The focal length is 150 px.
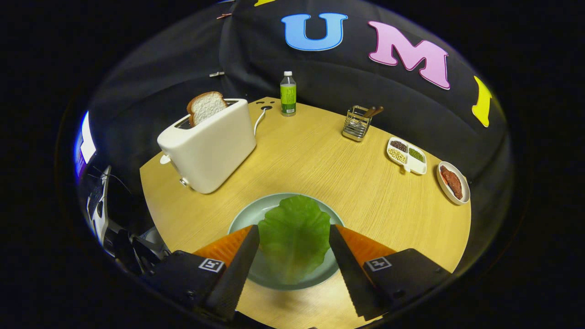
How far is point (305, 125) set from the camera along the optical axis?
0.528 meters

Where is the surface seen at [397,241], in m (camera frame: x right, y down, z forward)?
(0.211, 0.169, 0.227)

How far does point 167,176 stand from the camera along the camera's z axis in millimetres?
344

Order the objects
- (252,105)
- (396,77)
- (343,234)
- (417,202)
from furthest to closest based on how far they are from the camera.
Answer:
(252,105)
(396,77)
(417,202)
(343,234)

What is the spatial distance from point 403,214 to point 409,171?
0.535 ft

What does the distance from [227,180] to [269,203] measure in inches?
5.73

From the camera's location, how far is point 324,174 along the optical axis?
1.186 ft

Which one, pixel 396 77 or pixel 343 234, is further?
pixel 396 77

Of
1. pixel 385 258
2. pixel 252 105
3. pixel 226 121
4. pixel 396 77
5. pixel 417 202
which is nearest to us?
pixel 385 258

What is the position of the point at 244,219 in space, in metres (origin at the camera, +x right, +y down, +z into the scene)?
(-0.093, 0.101, 0.245)

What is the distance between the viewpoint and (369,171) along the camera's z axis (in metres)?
0.368

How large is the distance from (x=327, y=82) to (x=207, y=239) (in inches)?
29.27

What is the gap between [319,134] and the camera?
1.608 feet

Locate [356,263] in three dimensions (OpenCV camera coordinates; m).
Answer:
(0.040, 0.071, 0.076)

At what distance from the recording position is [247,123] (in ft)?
1.056

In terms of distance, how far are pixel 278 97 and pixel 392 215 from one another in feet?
2.672

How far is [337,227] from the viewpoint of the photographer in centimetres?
14.2

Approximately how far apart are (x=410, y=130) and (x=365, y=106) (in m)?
0.228

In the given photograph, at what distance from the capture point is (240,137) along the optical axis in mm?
323

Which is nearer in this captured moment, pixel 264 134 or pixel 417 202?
pixel 417 202

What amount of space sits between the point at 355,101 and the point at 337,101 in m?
0.086

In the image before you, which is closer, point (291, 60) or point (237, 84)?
point (291, 60)

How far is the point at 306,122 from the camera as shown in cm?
54.7
